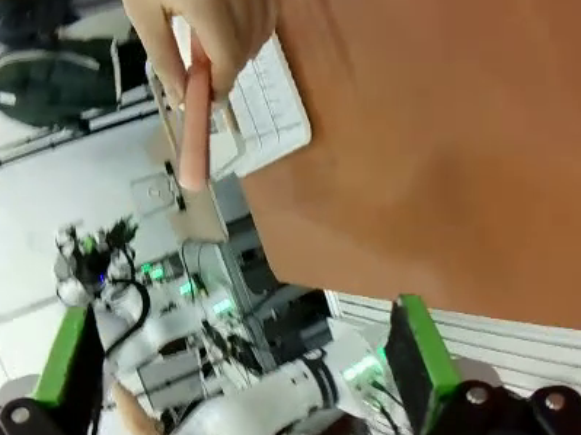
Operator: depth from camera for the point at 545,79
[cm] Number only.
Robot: 43.3
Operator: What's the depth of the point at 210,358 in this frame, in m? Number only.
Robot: 2.930
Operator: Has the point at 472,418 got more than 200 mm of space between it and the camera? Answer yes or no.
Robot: no
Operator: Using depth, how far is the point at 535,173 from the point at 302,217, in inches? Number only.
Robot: 22.5
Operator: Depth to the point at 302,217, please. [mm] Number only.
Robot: 1009
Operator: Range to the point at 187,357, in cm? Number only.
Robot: 327.1
